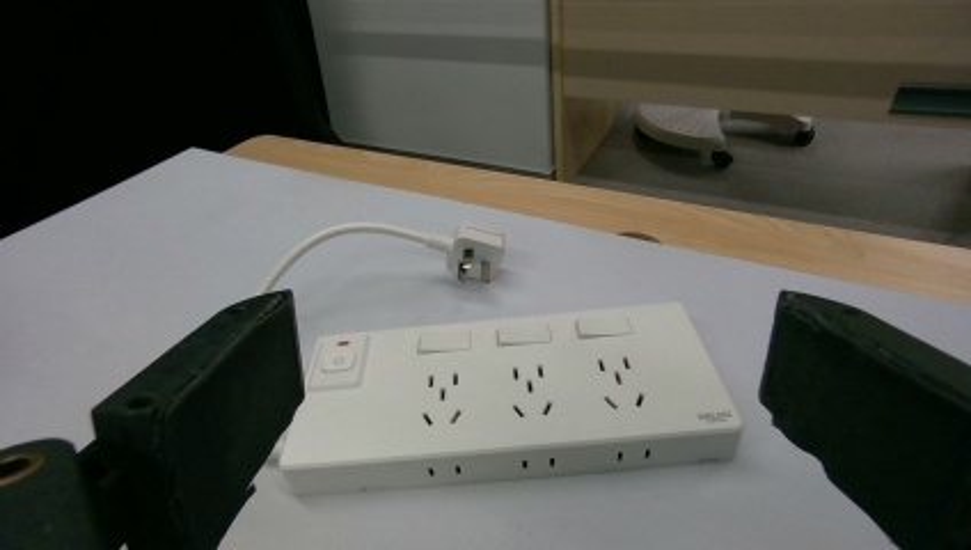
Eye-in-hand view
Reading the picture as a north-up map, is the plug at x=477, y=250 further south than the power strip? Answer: no
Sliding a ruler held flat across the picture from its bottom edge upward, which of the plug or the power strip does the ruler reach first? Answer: the power strip
